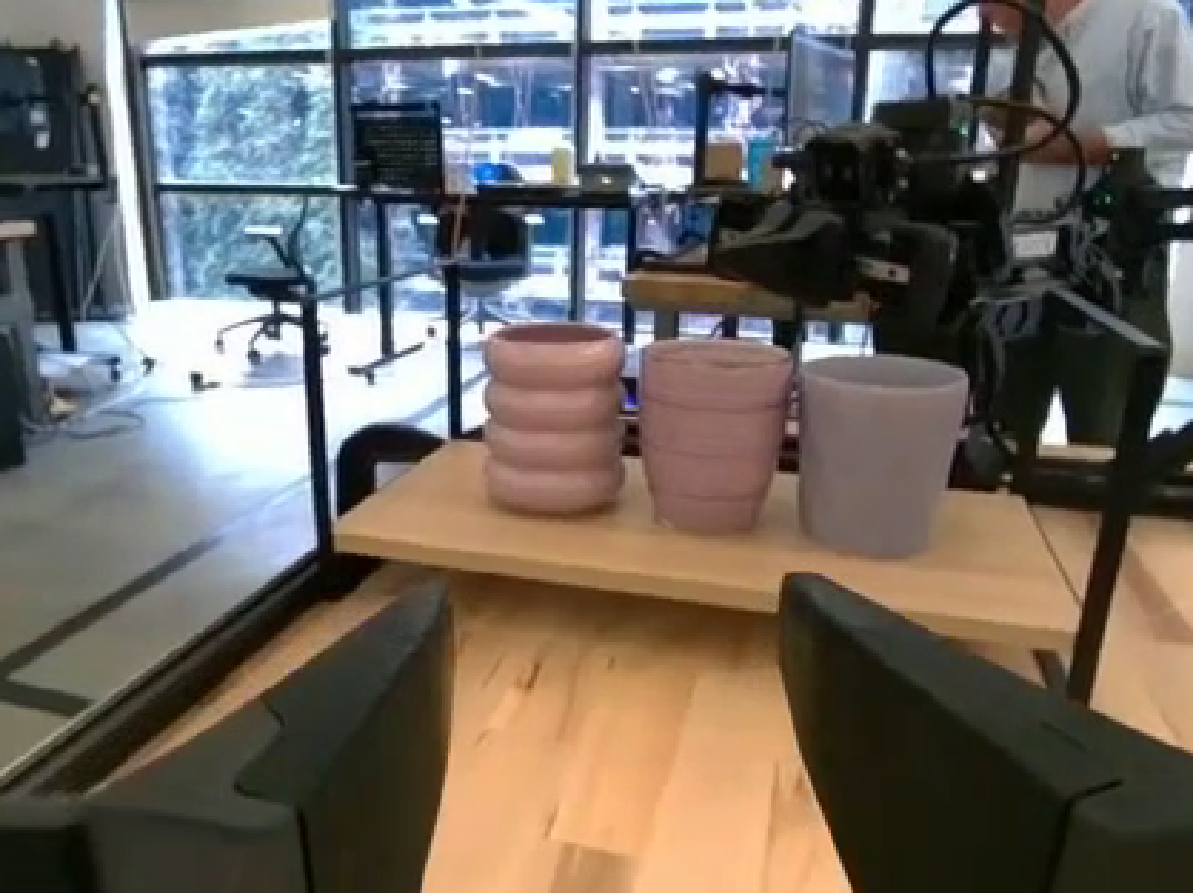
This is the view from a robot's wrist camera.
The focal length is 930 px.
how long is the ribbed lavender mug at pixel [717, 380]
Measure in millimeters.
112 mm

Can you estimate how wide the ribbed lavender mug at pixel [717, 380] actually is (millimeters)?
79 mm

The ribbed lavender mug at pixel [717, 380] — depth (millimeters)?
497 mm

